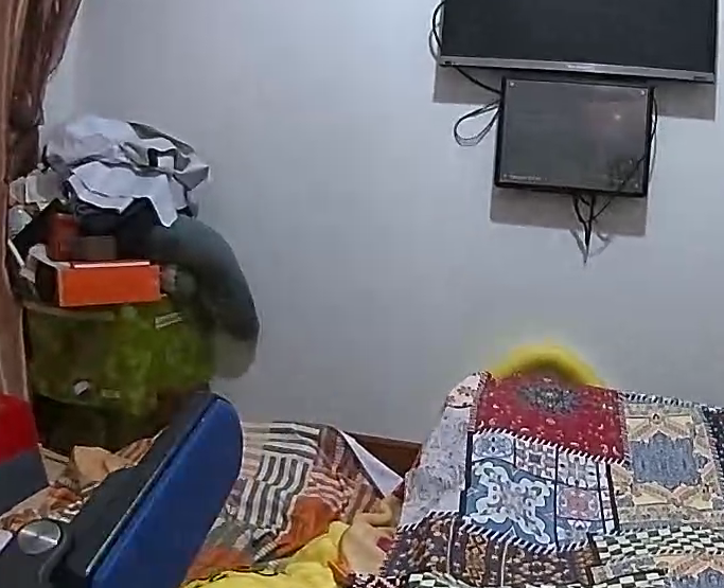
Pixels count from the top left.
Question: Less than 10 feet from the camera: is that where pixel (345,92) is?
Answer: yes

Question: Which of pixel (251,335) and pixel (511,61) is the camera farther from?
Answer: pixel (251,335)

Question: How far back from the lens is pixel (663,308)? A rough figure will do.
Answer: approximately 5 feet

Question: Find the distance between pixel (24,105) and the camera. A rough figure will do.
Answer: approximately 6 feet

